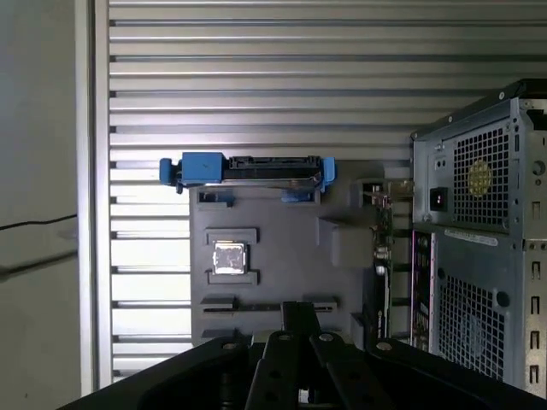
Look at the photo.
(1) Grasp planning: width of the square silver processor? Report lengths in cm. Format: JSON
Solution: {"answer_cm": 3.5}
(2) Quick one: depth of the square silver processor? Report lengths in cm. Format: JSON
Solution: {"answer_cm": 36.1}
